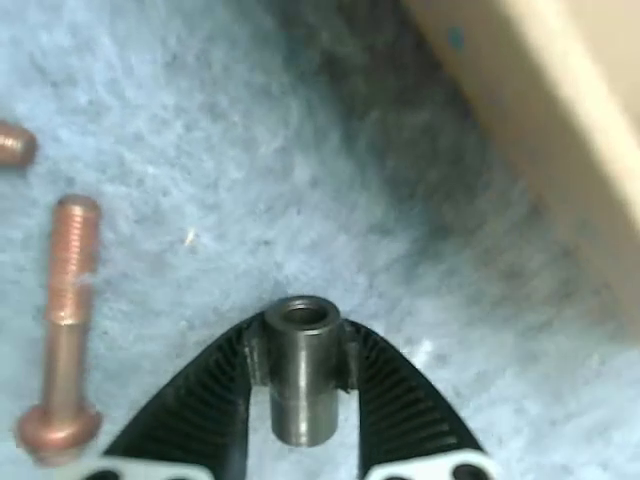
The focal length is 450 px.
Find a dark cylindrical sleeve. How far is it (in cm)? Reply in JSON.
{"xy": [303, 389], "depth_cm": 10.4}
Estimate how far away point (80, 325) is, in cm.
11.2
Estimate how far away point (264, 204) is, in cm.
10.5
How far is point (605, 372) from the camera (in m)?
0.12
